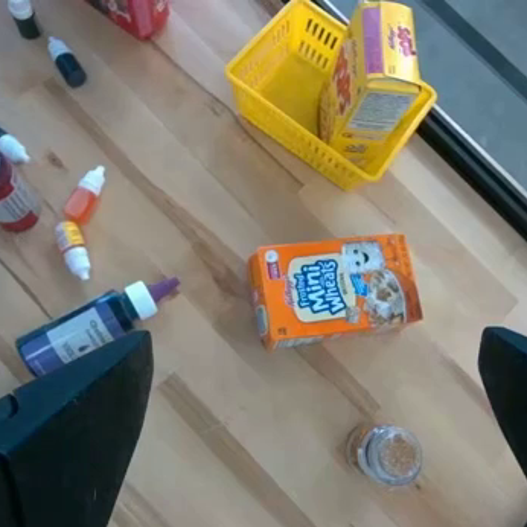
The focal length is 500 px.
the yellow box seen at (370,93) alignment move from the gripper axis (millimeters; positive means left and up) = -51, +49
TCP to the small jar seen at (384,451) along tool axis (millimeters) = 174
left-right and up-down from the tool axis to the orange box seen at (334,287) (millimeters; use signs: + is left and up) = -28, -89
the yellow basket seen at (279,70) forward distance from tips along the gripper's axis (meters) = 0.41
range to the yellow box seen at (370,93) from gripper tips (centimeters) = 28
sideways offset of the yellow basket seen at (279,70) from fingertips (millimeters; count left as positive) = +14
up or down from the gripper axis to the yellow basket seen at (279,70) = up
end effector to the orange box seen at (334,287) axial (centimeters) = 25
